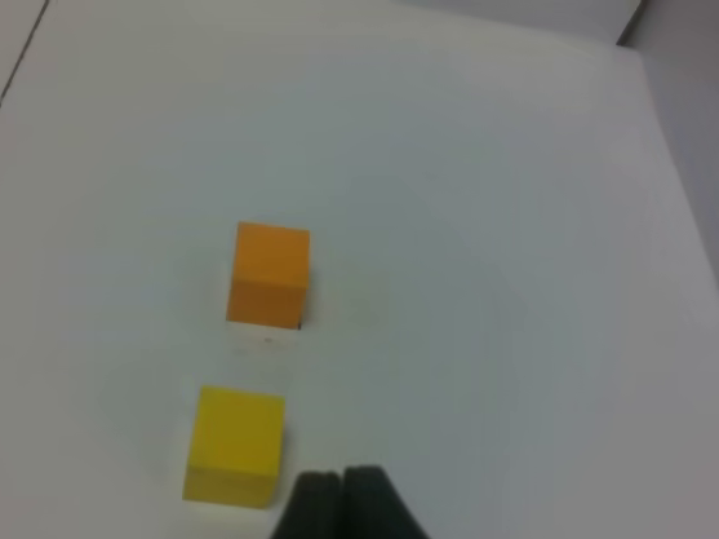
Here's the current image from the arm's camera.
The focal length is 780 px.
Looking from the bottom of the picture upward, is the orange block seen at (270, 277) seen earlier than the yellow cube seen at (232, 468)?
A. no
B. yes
A.
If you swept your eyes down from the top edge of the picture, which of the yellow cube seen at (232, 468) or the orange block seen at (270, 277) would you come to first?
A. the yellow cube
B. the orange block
B.
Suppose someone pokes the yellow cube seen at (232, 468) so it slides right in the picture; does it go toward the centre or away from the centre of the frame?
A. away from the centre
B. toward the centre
B.
